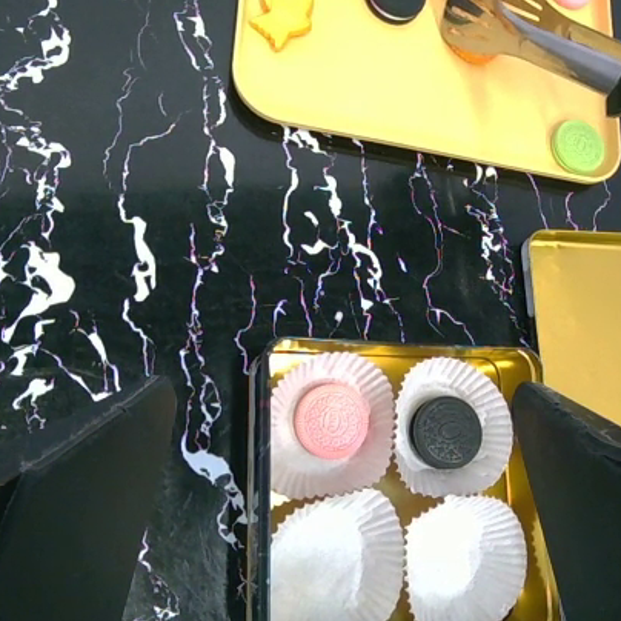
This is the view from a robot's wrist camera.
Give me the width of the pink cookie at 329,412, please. 1.7 inches.
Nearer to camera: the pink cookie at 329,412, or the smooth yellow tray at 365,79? The pink cookie.
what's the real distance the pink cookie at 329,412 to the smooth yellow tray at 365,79 9.5 inches.
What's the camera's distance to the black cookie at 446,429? 14.4 inches.
